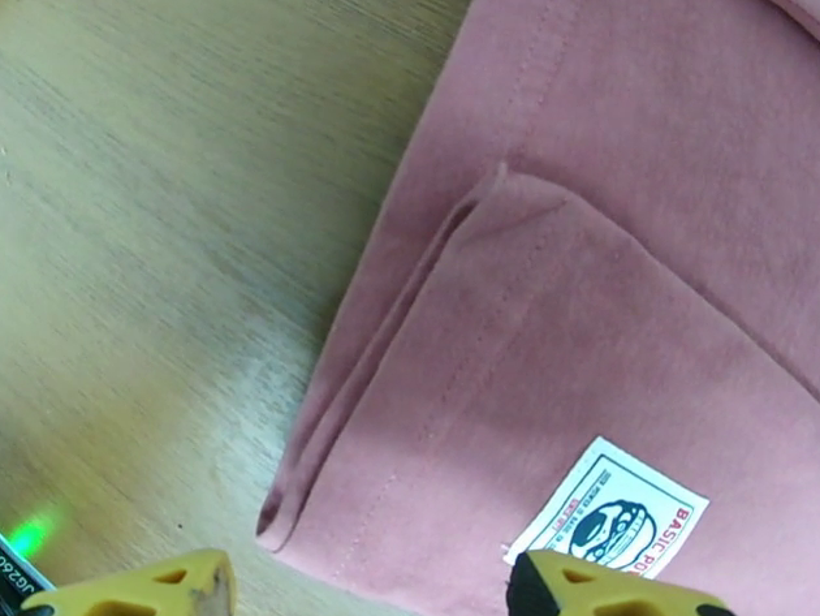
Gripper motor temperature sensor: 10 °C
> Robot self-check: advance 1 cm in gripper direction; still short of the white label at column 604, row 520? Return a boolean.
True
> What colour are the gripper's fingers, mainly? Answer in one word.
Yellow
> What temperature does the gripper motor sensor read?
10 °C
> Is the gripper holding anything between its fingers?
No, the gripper's fingers are apart with nothing held between them.
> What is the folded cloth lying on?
The folded cloth is lying on a wooden surface.
